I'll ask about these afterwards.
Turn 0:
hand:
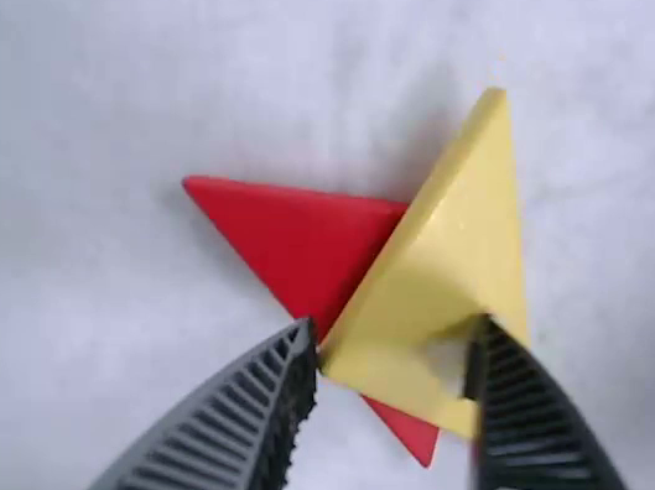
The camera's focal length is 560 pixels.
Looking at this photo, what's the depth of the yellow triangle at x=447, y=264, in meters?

0.112 metres

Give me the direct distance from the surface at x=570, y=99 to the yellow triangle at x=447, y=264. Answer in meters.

0.046 metres

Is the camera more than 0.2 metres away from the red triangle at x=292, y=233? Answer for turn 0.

no

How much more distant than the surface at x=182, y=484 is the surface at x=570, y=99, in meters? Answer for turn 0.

0.036 metres

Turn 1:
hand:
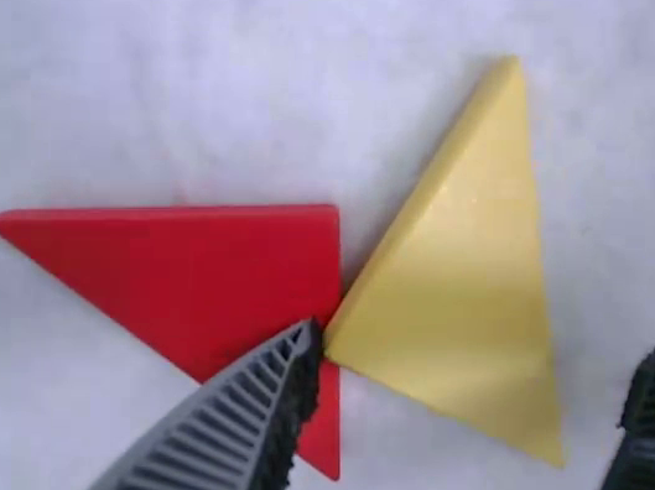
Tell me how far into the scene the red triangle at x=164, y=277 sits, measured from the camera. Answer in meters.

0.116 metres

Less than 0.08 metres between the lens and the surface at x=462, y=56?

no

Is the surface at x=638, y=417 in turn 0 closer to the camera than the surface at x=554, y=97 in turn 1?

no

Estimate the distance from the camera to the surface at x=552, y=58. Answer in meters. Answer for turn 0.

0.116 metres

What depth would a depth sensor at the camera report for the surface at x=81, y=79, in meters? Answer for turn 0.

0.120 metres

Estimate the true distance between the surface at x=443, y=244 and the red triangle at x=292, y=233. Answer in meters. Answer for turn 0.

0.033 metres

